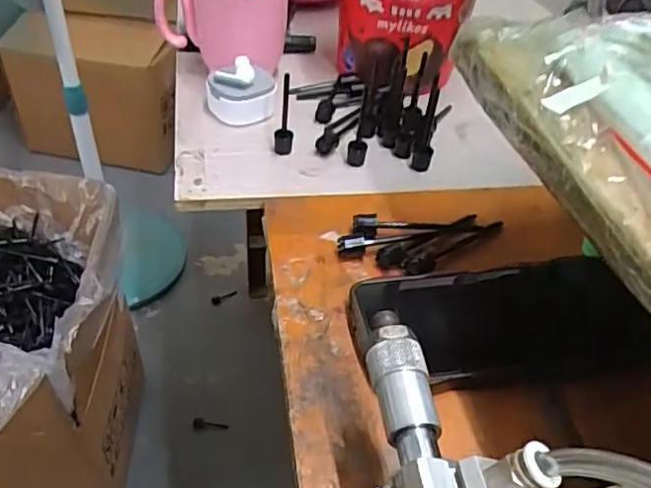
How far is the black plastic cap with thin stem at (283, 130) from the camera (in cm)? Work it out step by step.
Endpoints: (287, 73), (282, 156)
Real span ≈ 6.4 cm
Apparent span = √((287 - 282)² + (156 - 73)²) = 83 px
Focal length ≈ 610 px
Distance from the camera = focal length · real span / apparent span = 610 · 6.4 / 83 = 47.0 cm
